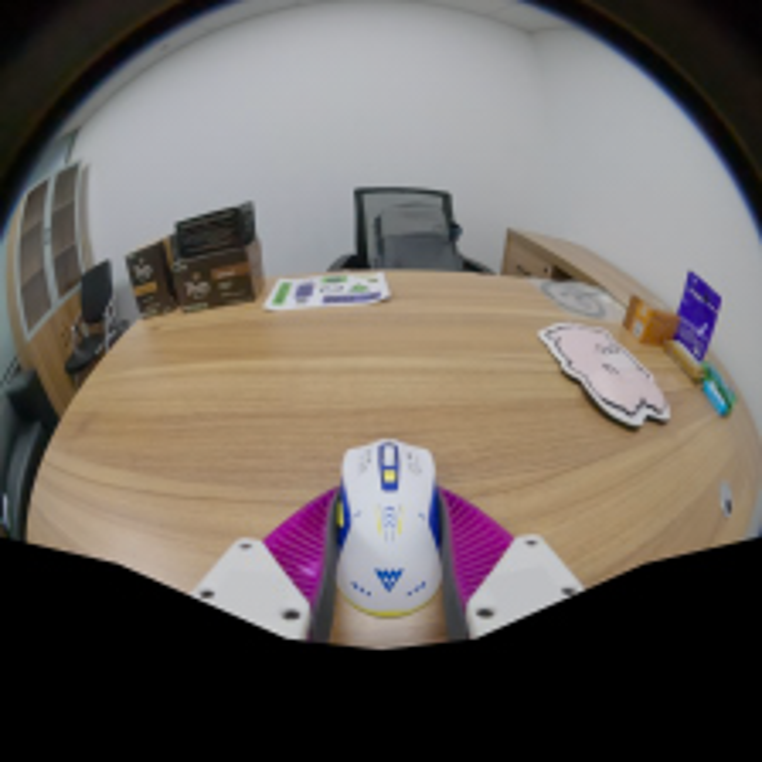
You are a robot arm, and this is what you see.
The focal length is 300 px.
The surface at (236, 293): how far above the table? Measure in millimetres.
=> 22
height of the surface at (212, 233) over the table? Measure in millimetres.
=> 131
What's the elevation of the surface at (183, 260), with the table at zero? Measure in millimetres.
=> 98
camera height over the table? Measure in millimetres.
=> 191
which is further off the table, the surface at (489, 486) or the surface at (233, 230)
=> surface at (233, 230)
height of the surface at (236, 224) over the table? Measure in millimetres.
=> 137
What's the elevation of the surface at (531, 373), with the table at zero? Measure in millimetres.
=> 0
